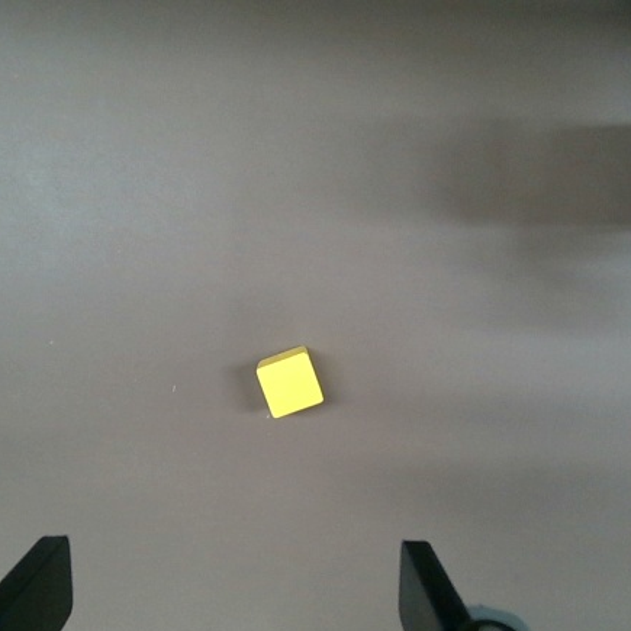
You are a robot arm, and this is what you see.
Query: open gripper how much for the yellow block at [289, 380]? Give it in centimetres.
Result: ~4.9 centimetres.
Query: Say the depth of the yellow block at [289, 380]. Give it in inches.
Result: ~20.0 inches.
